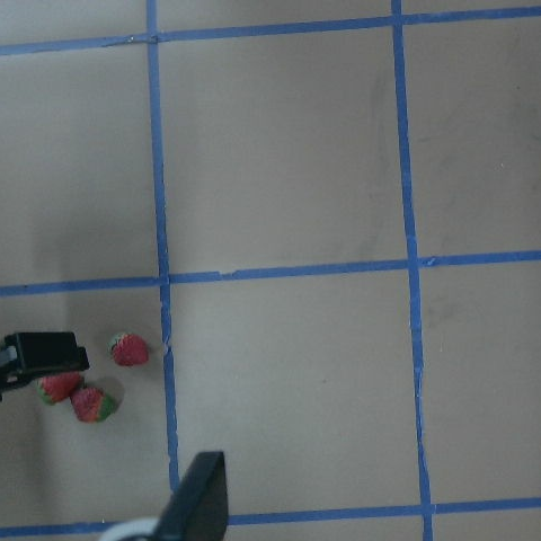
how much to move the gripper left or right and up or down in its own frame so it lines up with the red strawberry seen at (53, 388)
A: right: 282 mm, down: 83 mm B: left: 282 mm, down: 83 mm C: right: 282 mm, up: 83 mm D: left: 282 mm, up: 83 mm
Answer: B
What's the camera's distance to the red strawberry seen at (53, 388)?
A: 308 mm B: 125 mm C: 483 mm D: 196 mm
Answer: C
